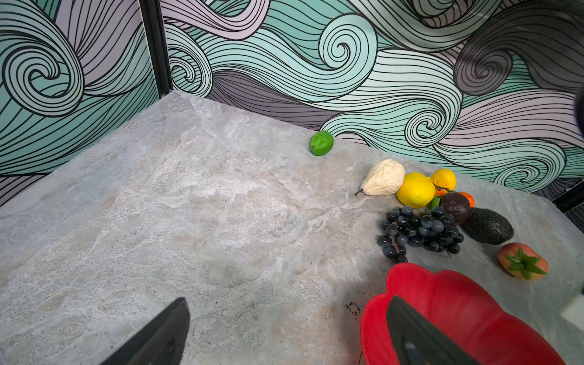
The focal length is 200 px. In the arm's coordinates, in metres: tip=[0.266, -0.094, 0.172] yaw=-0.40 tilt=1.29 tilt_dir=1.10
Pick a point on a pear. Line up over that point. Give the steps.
Pear: at (384, 177)
Where the gripper would land: below the picture
Error right in the picture ≈ 0.232 m
Error up in the picture ≈ 0.281 m
Picture right, in the arm's axes = (cos(yaw), sin(yaw)) = (cos(-0.40), sin(-0.40)) = (0.921, -0.389)
Picture up, in the arm's axes = (-sin(yaw), cos(yaw)) = (0.389, 0.921)
Move = error right * picture right + error up * picture up = 0.232 * (0.921, -0.389) + 0.281 * (0.389, 0.921) = (0.323, 0.169) m
Target = tip + move = (0.266, -0.094) + (0.323, 0.169) = (0.589, 0.075) m
Length of the move = sqrt(0.323^2 + 0.169^2) = 0.365 m
Lined up before the move (within 0.02 m)? 0.365 >= 0.02, so no
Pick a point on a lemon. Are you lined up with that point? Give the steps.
Lemon: at (415, 189)
Where the gripper would land: below the picture
Error right in the picture ≈ 0.300 m
Error up in the picture ≈ 0.265 m
Picture right, in the arm's axes = (cos(yaw), sin(yaw)) = (cos(-0.40), sin(-0.40)) = (0.921, -0.389)
Picture up, in the arm's axes = (-sin(yaw), cos(yaw)) = (0.389, 0.921)
Move = error right * picture right + error up * picture up = 0.300 * (0.921, -0.389) + 0.265 * (0.389, 0.921) = (0.379, 0.127) m
Target = tip + move = (0.266, -0.094) + (0.379, 0.127) = (0.645, 0.033) m
Length of the move = sqrt(0.379^2 + 0.127^2) = 0.400 m
Lined up (within 0.02 m)? 0.400 >= 0.02, so no
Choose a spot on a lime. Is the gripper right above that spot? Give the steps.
Lime: at (321, 143)
Where the gripper would land: below the picture
Error right in the picture ≈ 0.112 m
Error up in the picture ≈ 0.375 m
Picture right, in the arm's axes = (cos(yaw), sin(yaw)) = (cos(-0.40), sin(-0.40)) = (0.921, -0.389)
Picture up, in the arm's axes = (-sin(yaw), cos(yaw)) = (0.389, 0.921)
Move = error right * picture right + error up * picture up = 0.112 * (0.921, -0.389) + 0.375 * (0.389, 0.921) = (0.249, 0.302) m
Target = tip + move = (0.266, -0.094) + (0.249, 0.302) = (0.515, 0.208) m
Length of the move = sqrt(0.249^2 + 0.302^2) = 0.391 m
Lined up (within 0.02 m)? 0.391 >= 0.02, so no
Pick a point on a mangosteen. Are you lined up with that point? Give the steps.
Mangosteen: at (454, 206)
Where the gripper would land: below the picture
Error right in the picture ≈ 0.364 m
Error up in the picture ≈ 0.229 m
Picture right, in the arm's axes = (cos(yaw), sin(yaw)) = (cos(-0.40), sin(-0.40)) = (0.921, -0.389)
Picture up, in the arm's axes = (-sin(yaw), cos(yaw)) = (0.389, 0.921)
Move = error right * picture right + error up * picture up = 0.364 * (0.921, -0.389) + 0.229 * (0.389, 0.921) = (0.424, 0.069) m
Target = tip + move = (0.266, -0.094) + (0.424, 0.069) = (0.690, -0.025) m
Length of the move = sqrt(0.424^2 + 0.069^2) = 0.430 m
Lined up (within 0.02 m)? 0.430 >= 0.02, so no
